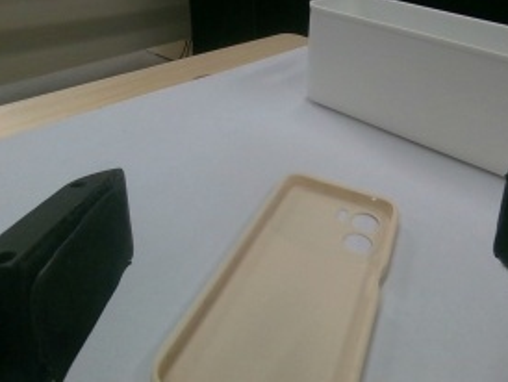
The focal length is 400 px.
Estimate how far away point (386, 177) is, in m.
0.309
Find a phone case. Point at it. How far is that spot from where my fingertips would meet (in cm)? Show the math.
Where the fingertips would meet: at (307, 186), depth ≈ 11.4 cm
Phone case: at (277, 325), depth ≈ 19.5 cm
Ahead = object depth - fingertip depth = 19.5 - 11.4 = 8.1 cm
Right of the fingertips ≈ -0.8 cm
Down from the fingertips ≈ 7.3 cm
Straight-line distance = √(ahead² + right² + down²) = √(8.1² + (-0.8)² + 7.3²) = 10.9 cm
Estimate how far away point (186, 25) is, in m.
1.802
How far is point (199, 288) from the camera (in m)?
0.209
